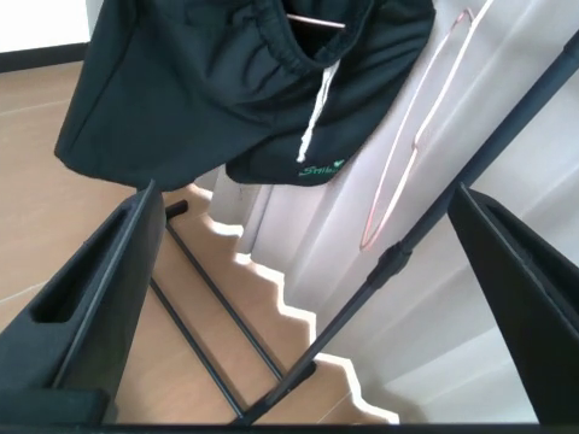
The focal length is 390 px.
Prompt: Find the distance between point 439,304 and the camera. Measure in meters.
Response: 0.89

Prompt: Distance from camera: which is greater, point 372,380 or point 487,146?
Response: point 372,380

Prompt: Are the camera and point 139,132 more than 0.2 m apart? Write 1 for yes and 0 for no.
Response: 1

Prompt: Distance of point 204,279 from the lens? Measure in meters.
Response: 1.32

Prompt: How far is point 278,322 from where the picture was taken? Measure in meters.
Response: 1.31

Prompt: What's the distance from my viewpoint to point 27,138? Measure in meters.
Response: 1.45

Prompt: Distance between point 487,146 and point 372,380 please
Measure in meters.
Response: 0.98

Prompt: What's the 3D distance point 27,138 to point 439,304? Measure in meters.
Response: 1.54

